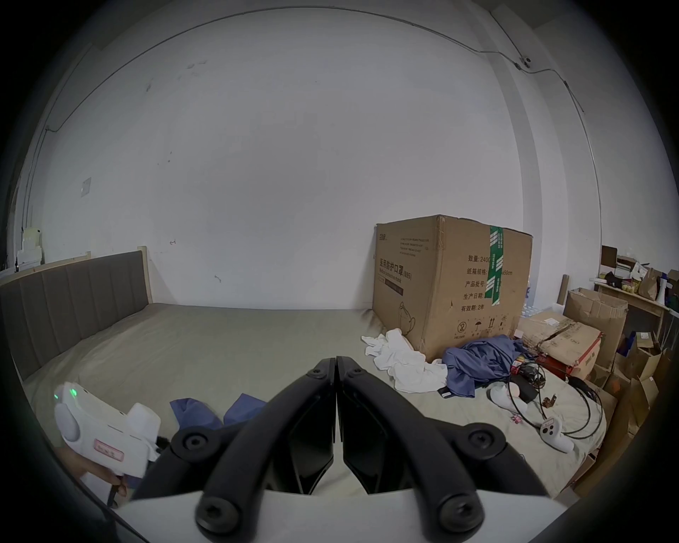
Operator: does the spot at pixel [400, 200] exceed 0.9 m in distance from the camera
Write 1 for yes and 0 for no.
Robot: 1
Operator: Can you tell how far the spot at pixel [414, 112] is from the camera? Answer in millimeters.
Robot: Approximately 1008 mm
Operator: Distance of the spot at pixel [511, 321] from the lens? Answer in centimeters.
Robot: Approximately 63 cm
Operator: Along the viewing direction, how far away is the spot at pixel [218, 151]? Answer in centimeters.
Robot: Approximately 91 cm
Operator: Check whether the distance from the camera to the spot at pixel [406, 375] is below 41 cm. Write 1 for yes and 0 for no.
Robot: 0
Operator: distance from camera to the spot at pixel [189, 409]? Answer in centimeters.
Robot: Approximately 32 cm
